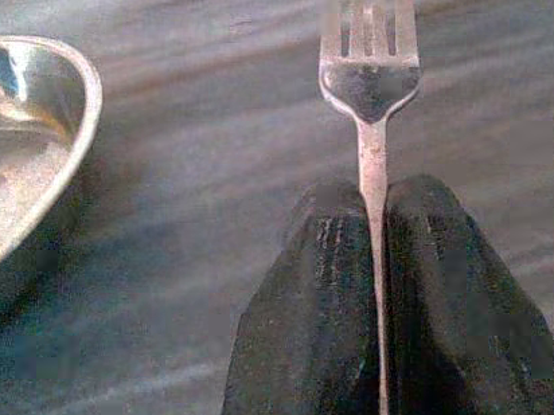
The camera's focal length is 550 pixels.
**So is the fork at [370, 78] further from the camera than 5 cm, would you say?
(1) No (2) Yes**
(2) Yes

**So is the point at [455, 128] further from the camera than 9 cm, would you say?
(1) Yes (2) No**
(1) Yes

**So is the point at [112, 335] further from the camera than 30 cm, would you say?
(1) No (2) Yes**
(1) No

